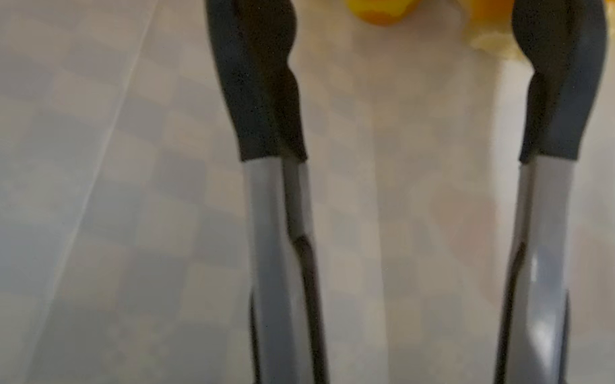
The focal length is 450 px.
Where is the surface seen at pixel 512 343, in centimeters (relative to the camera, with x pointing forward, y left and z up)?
(6.7, -3.2, -2.2)

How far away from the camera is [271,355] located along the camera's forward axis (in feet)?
0.24

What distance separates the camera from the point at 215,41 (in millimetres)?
71

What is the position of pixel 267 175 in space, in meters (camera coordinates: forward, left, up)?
(0.071, 0.005, 0.003)

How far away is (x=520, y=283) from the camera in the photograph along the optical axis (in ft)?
0.22

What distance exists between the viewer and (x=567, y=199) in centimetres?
6.4

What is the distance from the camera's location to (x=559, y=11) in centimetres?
6.5

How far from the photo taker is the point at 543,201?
0.213ft

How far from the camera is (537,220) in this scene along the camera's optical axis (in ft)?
0.21

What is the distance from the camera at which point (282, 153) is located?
0.07 metres

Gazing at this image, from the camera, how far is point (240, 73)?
70 mm
